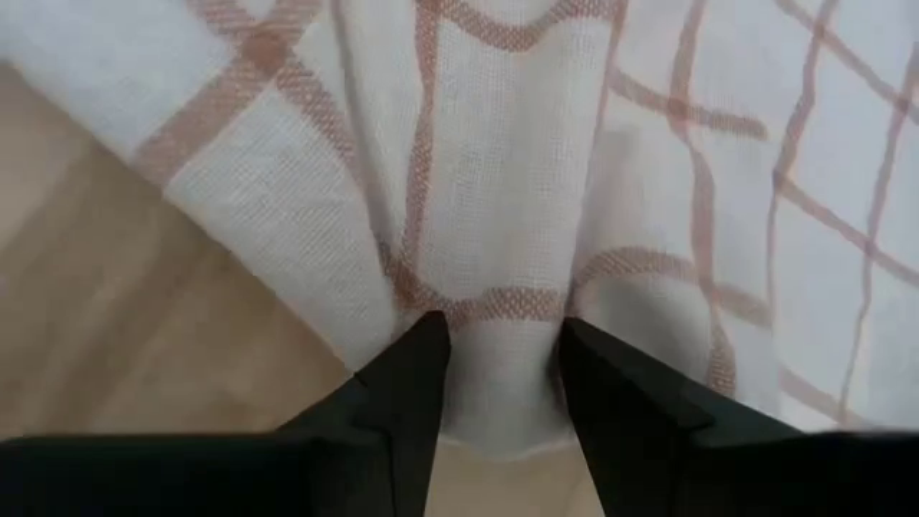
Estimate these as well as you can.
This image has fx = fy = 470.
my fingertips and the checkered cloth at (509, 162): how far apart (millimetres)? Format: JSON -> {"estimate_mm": 42}
